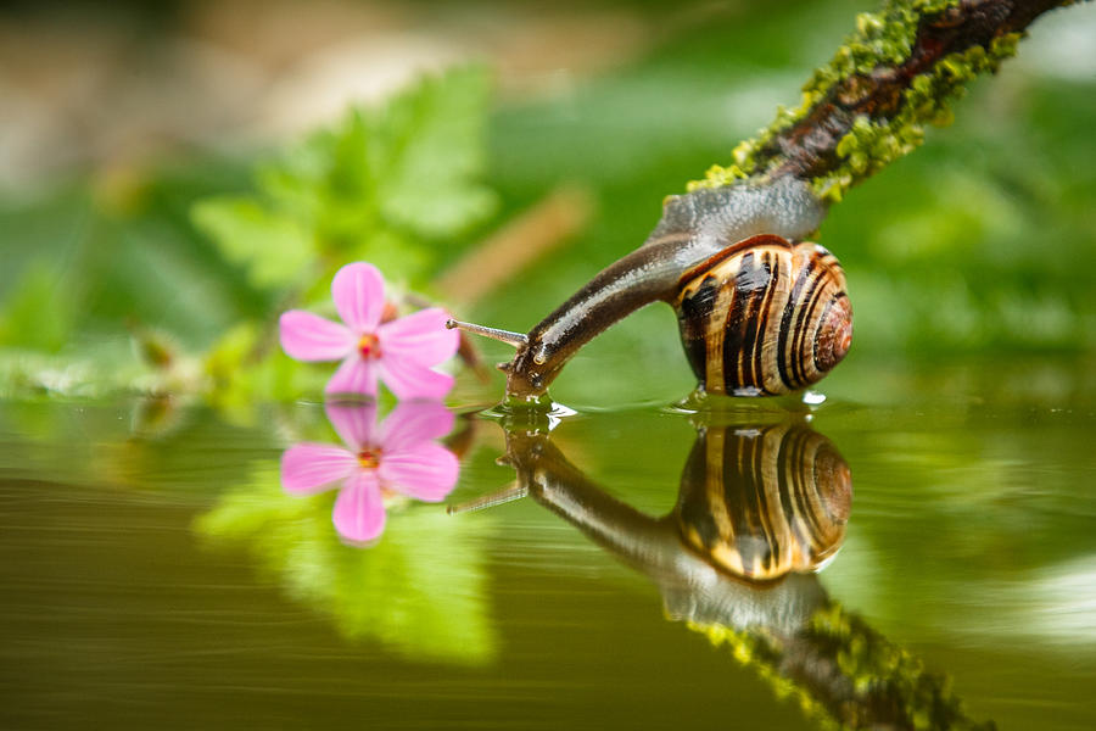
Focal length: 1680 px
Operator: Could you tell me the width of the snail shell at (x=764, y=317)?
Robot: 2.0 cm.
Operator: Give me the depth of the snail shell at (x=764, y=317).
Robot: 19.4 cm.
